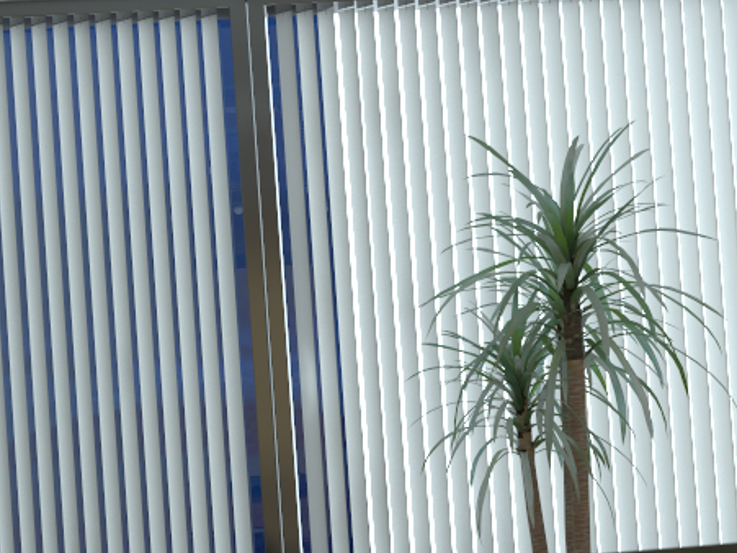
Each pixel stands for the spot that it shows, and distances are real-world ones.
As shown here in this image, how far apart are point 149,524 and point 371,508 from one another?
861 millimetres

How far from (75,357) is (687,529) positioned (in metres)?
2.49

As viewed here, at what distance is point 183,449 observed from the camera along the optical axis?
5.65m

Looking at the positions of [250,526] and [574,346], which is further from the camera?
[250,526]

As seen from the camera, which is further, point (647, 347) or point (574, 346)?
point (647, 347)

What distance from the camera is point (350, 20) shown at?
5729mm

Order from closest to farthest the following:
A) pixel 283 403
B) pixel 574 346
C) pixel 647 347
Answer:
pixel 574 346 < pixel 647 347 < pixel 283 403

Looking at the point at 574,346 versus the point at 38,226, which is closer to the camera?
the point at 574,346

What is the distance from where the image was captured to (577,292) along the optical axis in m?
4.66

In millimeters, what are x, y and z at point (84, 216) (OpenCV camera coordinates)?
(-1102, -228, 5714)

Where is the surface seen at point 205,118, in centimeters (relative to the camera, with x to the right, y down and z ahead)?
(-64, -61, 575)

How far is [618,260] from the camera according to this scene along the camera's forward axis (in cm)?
566

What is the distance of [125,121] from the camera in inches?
225

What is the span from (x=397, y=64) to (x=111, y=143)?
3.77 ft

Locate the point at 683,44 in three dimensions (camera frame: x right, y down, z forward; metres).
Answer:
(1.26, -0.92, 5.73)

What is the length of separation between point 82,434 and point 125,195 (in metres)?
0.94

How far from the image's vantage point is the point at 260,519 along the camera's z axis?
18.5 ft

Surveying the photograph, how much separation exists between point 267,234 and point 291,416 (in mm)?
700

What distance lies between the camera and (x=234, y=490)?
5610 millimetres

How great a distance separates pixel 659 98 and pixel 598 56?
295mm

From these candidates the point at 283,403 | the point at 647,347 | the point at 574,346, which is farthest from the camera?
the point at 283,403

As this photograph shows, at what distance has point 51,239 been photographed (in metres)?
5.66

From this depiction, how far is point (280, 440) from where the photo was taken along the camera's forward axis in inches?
217
